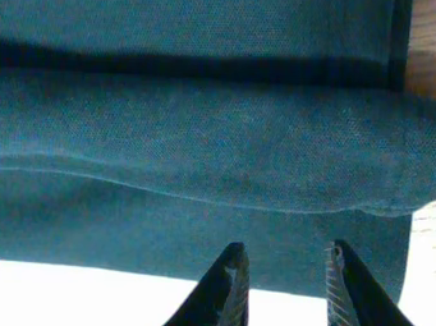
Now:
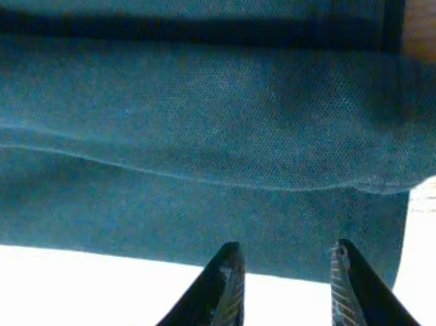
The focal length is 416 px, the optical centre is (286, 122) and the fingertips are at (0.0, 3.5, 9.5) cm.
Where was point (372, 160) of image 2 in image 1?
[379, 186]
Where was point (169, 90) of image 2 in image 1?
[196, 122]
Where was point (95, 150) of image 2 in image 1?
[124, 175]
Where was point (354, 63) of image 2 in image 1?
[363, 99]
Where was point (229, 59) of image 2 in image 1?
[251, 95]
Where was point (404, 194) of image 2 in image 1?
[407, 217]
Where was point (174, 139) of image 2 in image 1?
[198, 166]
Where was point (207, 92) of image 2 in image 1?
[230, 124]
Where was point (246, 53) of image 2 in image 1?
[266, 89]
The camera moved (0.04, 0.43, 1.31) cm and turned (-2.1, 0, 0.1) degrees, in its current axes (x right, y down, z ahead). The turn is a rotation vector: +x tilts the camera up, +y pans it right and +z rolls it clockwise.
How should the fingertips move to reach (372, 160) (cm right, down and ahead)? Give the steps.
Match in image 1: (379, 186)
Lens distortion: small
Corrected for the turn = (379, 186) rotated by (2.1, 0, -0.1) degrees = (379, 170)
Disparity in y = 170 - 160 = 10 px
Pixels from centre = 170 - 122 = 48 px
Depth = (focal length · move down - pixels from centre · move ahead) / disparity = (416 · 0.43 - 48 · 1.31) / 10 = (178.88 - 62.88) / 10 = 116 / 10 = 11.6 cm
Right of the camera = (x - centre x) · depth / focal length = (372 - 286) · 11.6 / 416 = 2.4 cm
Down from the camera = (y - centre y) · depth / focal length = (160 - 122) · 11.6 / 416 = 1.1 cm
From the fingertips = (right, down, depth) - fingertips = (2.4, 1.1, 11.6) - (0.0, 3.5, 9.5) = (2.4, -2.4, 2.1) cm
Between the fingers? no
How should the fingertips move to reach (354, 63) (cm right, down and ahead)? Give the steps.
Match in image 1: (363, 99)
Lens distortion: small
Corrected for the turn = (363, 99) rotated by (2.1, 0, -0.1) degrees = (363, 84)
Disparity in y = 84 - 63 = 21 px
Pixels from centre = 84 - 122 = -38 px
Depth = (focal length · move down - pixels from centre · move ahead) / disparity = (416 · 0.43 - (-38) · 1.31) / 21 = (178.88 - (-49.78)) / 21 = 228.66 / 21 = 10.9 cm
Right of the camera = (x - centre x) · depth / focal length = (354 - 286) · 10.9 / 416 = 1.8 cm
Down from the camera = (y - centre y) · depth / focal length = (63 - 122) · 10.9 / 416 = -1.5 cm
From the fingertips = (right, down, depth) - fingertips = (1.8, -1.5, 10.9) - (0.0, 3.5, 9.5) = (1.8, -5.0, 1.4) cm
Between the fingers? no
